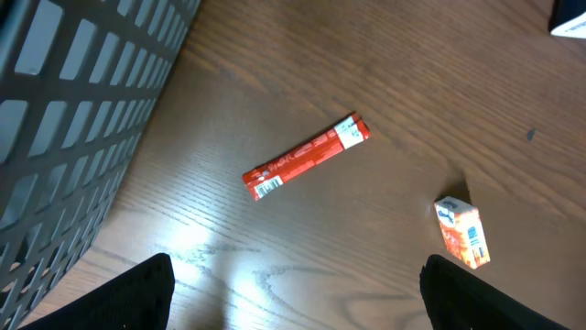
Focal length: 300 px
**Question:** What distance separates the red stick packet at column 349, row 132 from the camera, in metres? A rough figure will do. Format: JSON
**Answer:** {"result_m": 0.35}

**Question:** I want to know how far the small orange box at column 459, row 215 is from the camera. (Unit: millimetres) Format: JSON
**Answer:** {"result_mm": 340}

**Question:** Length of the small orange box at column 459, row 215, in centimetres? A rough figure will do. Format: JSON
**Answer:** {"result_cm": 9}

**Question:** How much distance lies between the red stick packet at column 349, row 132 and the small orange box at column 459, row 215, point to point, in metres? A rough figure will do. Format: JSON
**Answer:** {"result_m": 0.16}

